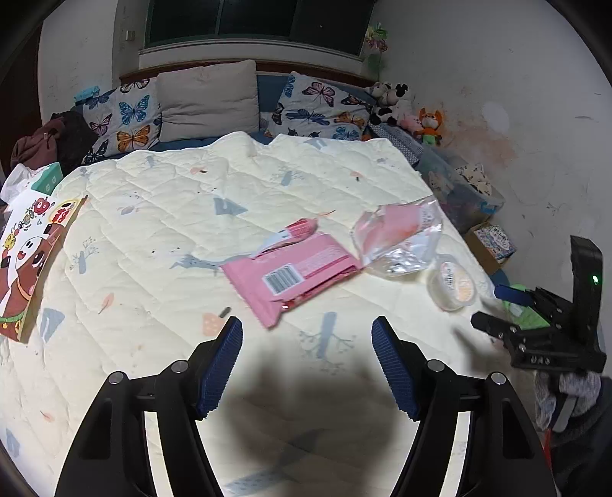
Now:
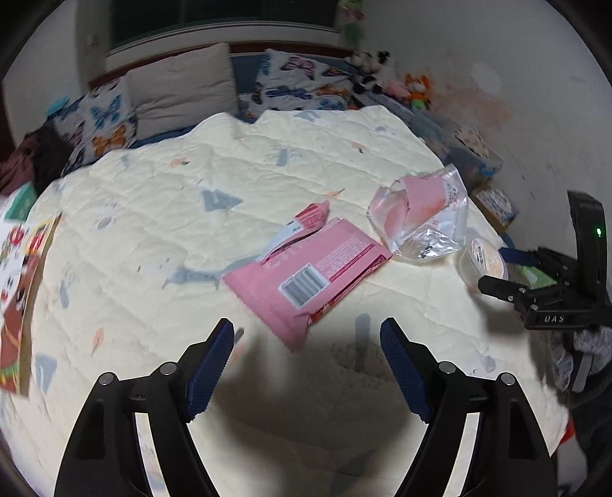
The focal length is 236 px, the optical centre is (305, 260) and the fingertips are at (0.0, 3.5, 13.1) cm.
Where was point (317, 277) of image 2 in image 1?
[294, 274]
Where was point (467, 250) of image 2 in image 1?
[438, 272]
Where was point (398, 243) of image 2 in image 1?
[371, 258]
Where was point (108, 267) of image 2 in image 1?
[126, 247]
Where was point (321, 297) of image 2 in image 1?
[295, 289]
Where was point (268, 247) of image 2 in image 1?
[260, 247]
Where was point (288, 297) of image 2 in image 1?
[268, 286]
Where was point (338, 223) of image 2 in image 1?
[321, 236]
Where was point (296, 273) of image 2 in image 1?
[278, 269]
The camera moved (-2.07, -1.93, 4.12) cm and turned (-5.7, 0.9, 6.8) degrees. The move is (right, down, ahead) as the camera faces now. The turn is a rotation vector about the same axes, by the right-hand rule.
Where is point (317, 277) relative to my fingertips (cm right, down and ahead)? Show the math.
In image 1: (294, 274)
Lens distortion: small
Corrected for the turn = (294, 274) rotated by (5.7, -0.9, -6.8) degrees = (291, 252)
Parallax in x = 291 − 317 = -26 px
Pixels from centre = 291 − 305 = -14 px
Depth = (focal length × move right − pixels from centre × move ahead) ÷ parallax = (236 × (-2.07) − (-14) × 4.12) ÷ (-26) = (-488.52 − (-57.68)) ÷ (-26) = -430.84 ÷ (-26) = 16.6 cm
Right of the camera = (x − centre x) × depth ÷ focal length = (317 − 305) × 16.6 ÷ 236 = 0.8 cm
Down from the camera = (y − centre y) × depth ÷ focal length = (277 − 260) × 16.6 ÷ 236 = 1.2 cm
Offset = (right, down, depth) − fingertips = (0.8, 1.2, 16.6) − (0.0, 3.5, 13.1) = (0.8, -2.3, 3.5) cm
Between the fingers? no
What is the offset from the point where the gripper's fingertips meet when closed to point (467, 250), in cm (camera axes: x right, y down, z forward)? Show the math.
In image 1: (438, 272)
Lens distortion: too large to triangulate
Depth ≈ 20.1 cm
Right of the camera ≈ 16.7 cm
Down from the camera ≈ -1.0 cm
Offset = (right, down, depth) − fingertips = (16.7, -1.0, 20.1) − (0.0, 3.5, 13.1) = (16.7, -4.5, 7.0) cm
Between the fingers? no
